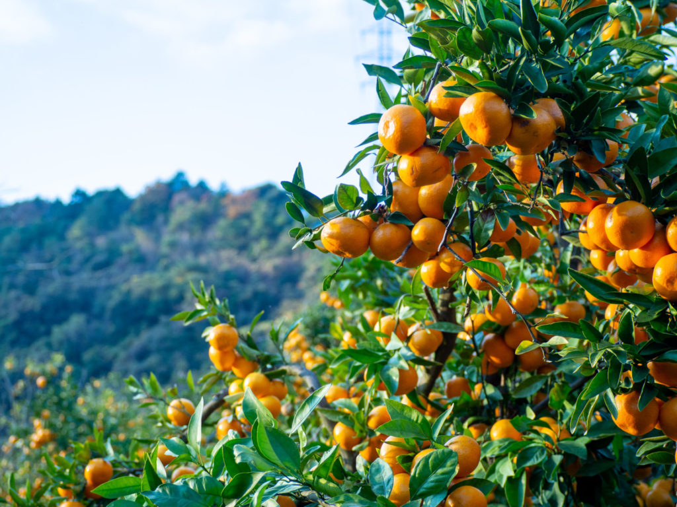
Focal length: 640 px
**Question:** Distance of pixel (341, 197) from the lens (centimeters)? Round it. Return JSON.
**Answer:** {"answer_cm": 86}

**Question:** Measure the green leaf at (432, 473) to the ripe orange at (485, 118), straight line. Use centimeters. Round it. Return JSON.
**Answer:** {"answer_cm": 42}

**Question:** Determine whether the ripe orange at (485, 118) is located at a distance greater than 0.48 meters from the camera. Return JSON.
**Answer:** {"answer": true}

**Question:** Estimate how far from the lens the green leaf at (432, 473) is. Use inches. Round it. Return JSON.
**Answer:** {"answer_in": 29}

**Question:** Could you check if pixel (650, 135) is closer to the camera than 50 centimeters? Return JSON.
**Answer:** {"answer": false}

